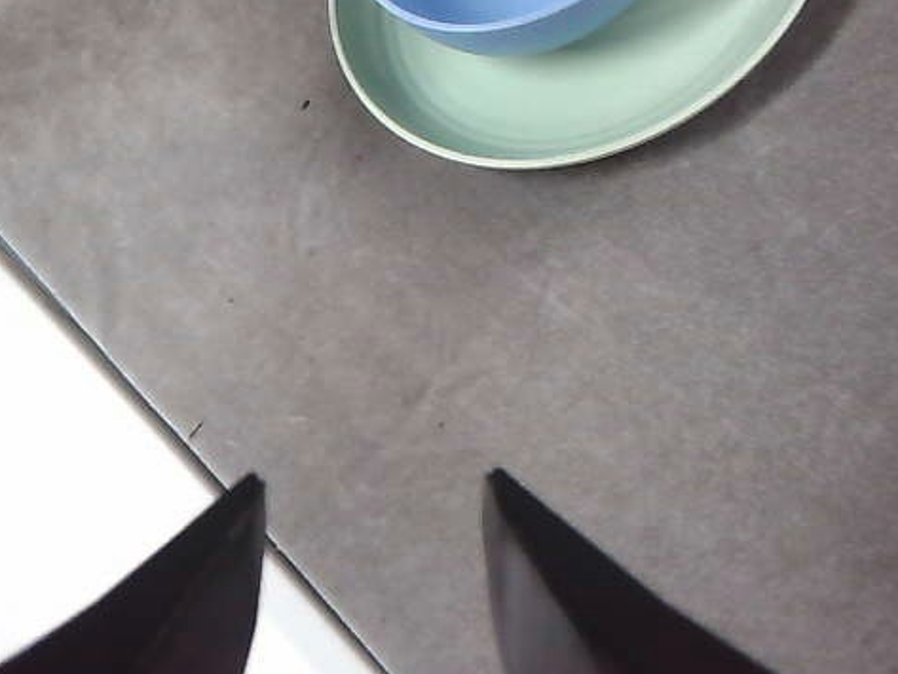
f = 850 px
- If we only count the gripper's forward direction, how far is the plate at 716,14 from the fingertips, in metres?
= 0.232
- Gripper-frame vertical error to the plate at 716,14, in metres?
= up by 0.054
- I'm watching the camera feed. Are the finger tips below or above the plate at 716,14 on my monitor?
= below
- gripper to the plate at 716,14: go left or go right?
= right
